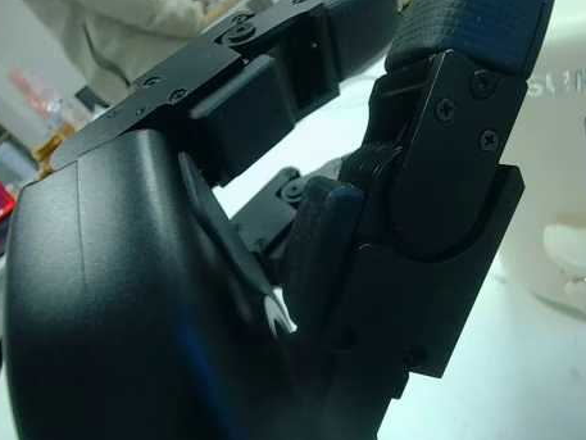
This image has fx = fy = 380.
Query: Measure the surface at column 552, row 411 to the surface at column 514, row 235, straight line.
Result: It comes to 7.9 centimetres.
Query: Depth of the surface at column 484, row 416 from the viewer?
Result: Looks like 17.6 centimetres.
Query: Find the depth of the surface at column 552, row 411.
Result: Close to 16.2 centimetres.
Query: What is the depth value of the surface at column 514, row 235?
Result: 17.5 centimetres.
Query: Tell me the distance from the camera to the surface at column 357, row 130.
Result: I'd say 43.2 centimetres.
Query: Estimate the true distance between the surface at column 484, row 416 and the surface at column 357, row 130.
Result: Somewhere around 32.2 centimetres.
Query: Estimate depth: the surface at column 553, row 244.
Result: The surface at column 553, row 244 sits about 14.4 centimetres away.
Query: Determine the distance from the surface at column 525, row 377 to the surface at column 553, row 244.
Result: My estimate is 7.5 centimetres.
